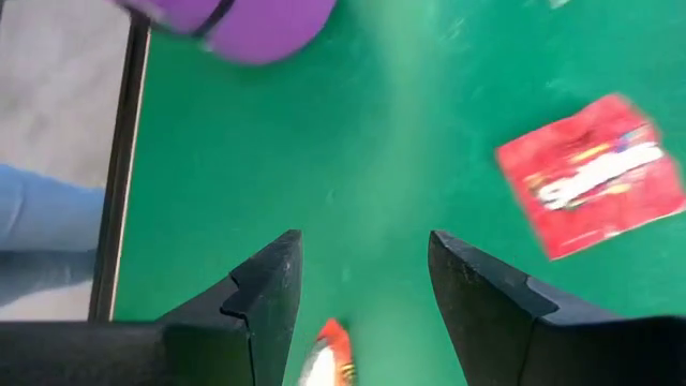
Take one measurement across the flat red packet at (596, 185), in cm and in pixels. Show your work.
Physical size ~ 7.2 cm
Edges: (565, 118), (619, 232)
Size in the image = sqrt((619 - 565)**2 + (232 - 118)**2) = 126 px
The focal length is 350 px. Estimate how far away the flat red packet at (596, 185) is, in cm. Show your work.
Distance from the camera = focal length * physical size / size in the image = 350 * 7.2 / 126 = 20.0 cm
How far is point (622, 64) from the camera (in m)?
0.21
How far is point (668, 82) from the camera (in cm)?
20.3
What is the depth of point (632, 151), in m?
0.19
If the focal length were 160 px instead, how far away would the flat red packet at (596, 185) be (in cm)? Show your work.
Distance from the camera = focal length * physical size / size in the image = 160 * 7.2 / 126 = 9.1 cm
